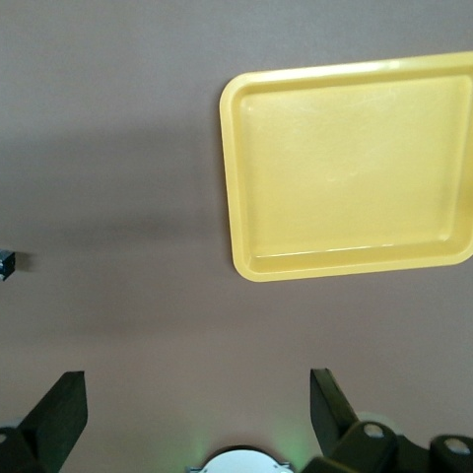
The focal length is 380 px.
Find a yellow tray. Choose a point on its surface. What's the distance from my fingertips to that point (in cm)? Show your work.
Where the fingertips would meet: at (198, 376), depth ≈ 16.4 cm
Yellow tray: at (361, 165), depth ≈ 48.9 cm
Forward = object depth - fingertip depth = 48.9 - 16.4 = 32.5 cm
Right of the fingertips ≈ 18.7 cm
Down from the fingertips ≈ -15.4 cm
Total distance = √(forward² + right² + down²) = √(32.5² + 18.7² + (-15.4)²) = 40.5 cm
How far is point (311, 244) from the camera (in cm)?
52.9
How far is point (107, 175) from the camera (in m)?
0.488
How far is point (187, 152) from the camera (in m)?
0.479
